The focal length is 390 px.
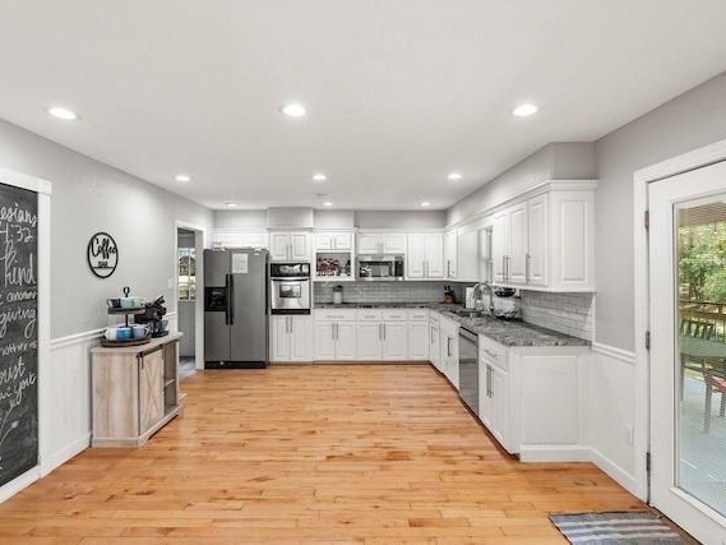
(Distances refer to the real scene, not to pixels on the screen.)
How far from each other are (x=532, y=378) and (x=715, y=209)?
161 cm

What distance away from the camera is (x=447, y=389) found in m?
4.96

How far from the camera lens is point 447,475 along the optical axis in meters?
2.88

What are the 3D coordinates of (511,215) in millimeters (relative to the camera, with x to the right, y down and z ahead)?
(1448, -564, 3865)

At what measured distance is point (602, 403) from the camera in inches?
117

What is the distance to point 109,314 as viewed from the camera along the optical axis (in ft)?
11.8

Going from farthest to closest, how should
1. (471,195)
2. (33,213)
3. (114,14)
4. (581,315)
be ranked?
(471,195) > (581,315) > (33,213) > (114,14)

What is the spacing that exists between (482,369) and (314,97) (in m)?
2.80

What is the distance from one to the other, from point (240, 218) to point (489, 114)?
495 centimetres

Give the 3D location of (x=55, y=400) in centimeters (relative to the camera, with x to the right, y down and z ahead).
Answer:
(-241, 100, 299)

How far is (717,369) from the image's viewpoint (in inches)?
83.6

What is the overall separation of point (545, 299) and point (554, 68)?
2.42m

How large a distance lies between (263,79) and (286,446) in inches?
112

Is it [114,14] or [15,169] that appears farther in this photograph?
[15,169]

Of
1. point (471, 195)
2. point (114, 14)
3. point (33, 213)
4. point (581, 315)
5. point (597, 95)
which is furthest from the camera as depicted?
point (471, 195)

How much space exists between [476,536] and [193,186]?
4.48 m

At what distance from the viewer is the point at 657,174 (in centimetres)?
245

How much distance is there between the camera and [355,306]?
6.35m

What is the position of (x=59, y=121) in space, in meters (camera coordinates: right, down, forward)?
(-2.07, -1.02, 2.59)

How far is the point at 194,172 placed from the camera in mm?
4033

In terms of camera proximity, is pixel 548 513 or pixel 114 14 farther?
pixel 548 513

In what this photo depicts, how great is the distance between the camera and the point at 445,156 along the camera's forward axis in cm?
350

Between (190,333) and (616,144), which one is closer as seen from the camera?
(616,144)
